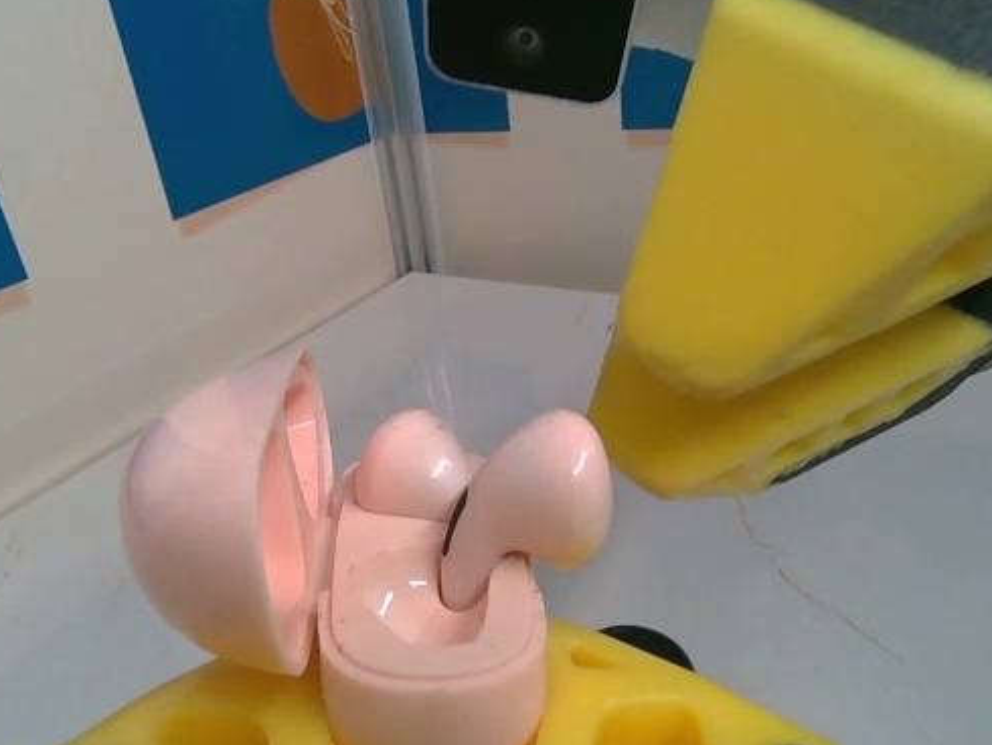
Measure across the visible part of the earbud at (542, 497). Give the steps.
True size ≈ 1.8 cm
Edge pixels: (445, 535), (607, 472)
Size in the image = √((607 − 445)² + (535 − 472)²) = 174 px
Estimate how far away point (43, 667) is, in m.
0.38
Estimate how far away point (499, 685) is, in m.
0.06
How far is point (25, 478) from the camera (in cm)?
55.3
